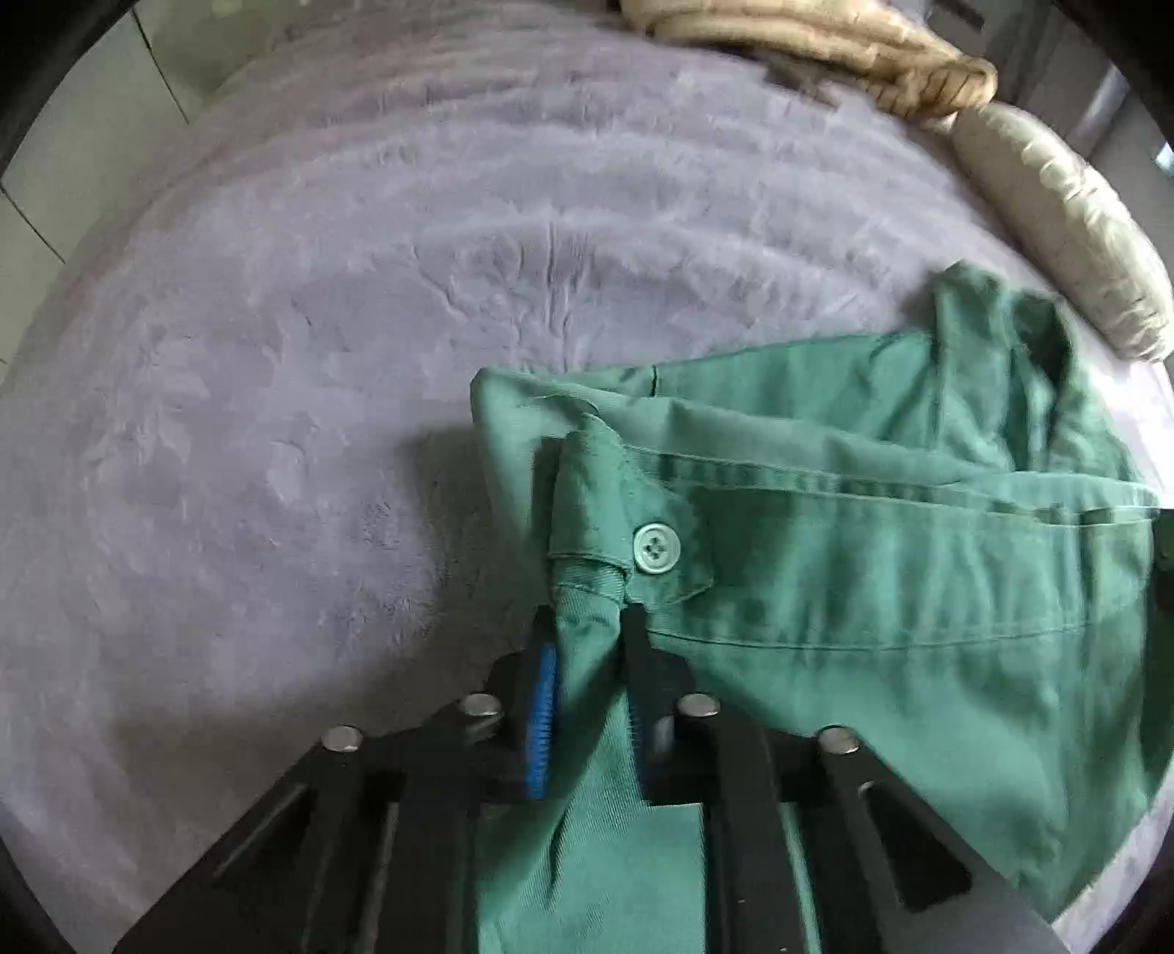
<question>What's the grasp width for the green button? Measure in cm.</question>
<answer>1.4</answer>
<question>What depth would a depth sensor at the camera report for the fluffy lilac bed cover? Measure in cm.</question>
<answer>16.7</answer>
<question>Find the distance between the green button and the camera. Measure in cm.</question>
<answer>12.2</answer>
